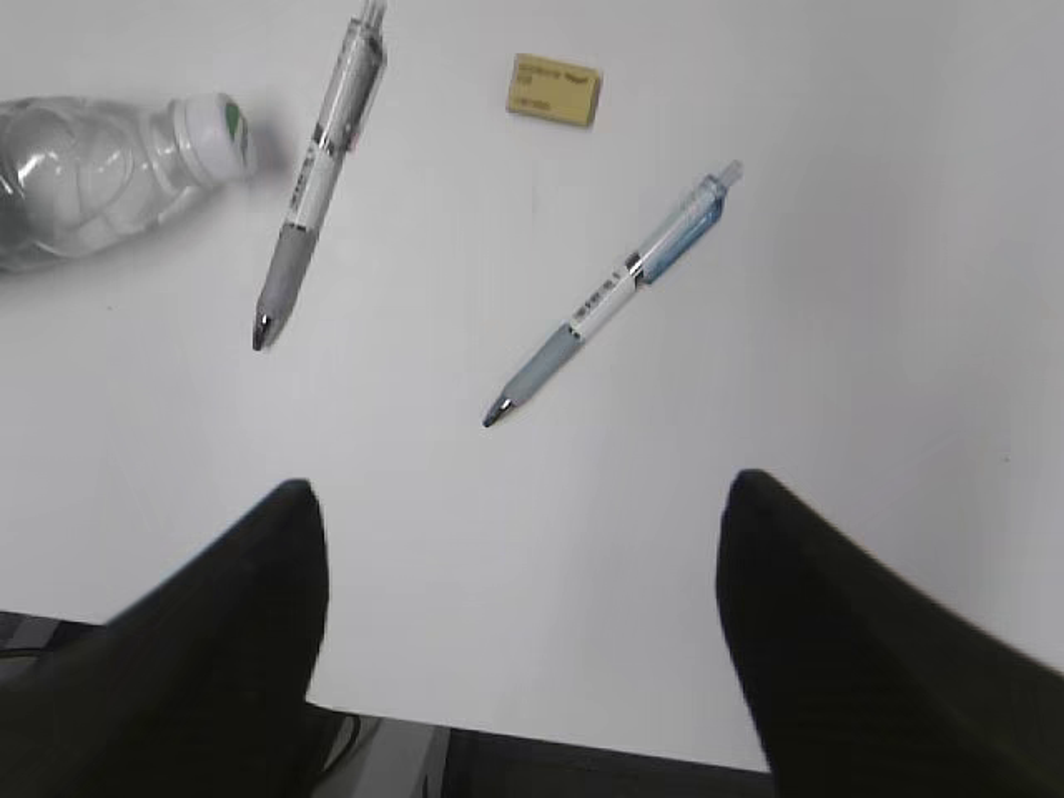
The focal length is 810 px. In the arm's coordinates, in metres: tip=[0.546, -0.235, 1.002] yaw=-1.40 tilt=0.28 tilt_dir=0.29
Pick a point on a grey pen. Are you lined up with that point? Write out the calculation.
Grey pen: at (700, 208)
Going straight down, the gripper lands at: (536, 355)
Offset right in the image ≈ 0.065 m
Offset up in the image ≈ 0.057 m
Image right, in the arm's axes = (cos(yaw), sin(yaw)) = (cos(-1.40), sin(-1.40)) = (0.170, -0.985)
Image up, in the arm's axes = (-sin(yaw), cos(yaw)) = (0.985, 0.170)
Move = offset right × image right + offset up × image up = 0.065 × (0.170, -0.985) + 0.057 × (0.985, 0.170) = (0.067, -0.054) m
Target = tip + move = (0.546, -0.235) + (0.067, -0.054) = (0.613, -0.289) m
Distance to move = √(0.067² + (-0.054)²) = 0.086 m
Lined up (within 0.02 m)? 0.086 ≥ 0.02, so no
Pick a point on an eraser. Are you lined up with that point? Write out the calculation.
Eraser: at (549, 90)
Going straight down, the gripper lands at: (536, 355)
Offset right in the image ≈ 0.005 m
Offset up in the image ≈ 0.102 m
Image right, in the arm's axes = (cos(yaw), sin(yaw)) = (cos(-1.40), sin(-1.40)) = (0.170, -0.985)
Image up, in the arm's axes = (-sin(yaw), cos(yaw)) = (0.985, 0.170)
Move = offset right × image right + offset up × image up = 0.005 × (0.170, -0.985) + 0.102 × (0.985, 0.170) = (0.101, 0.012) m
Target = tip + move = (0.546, -0.235) + (0.101, 0.012) = (0.647, -0.223) m
Distance to move = √(0.101² + 0.012²) = 0.102 m
Lined up (within 0.02 m)? 0.102 ≥ 0.02, so no
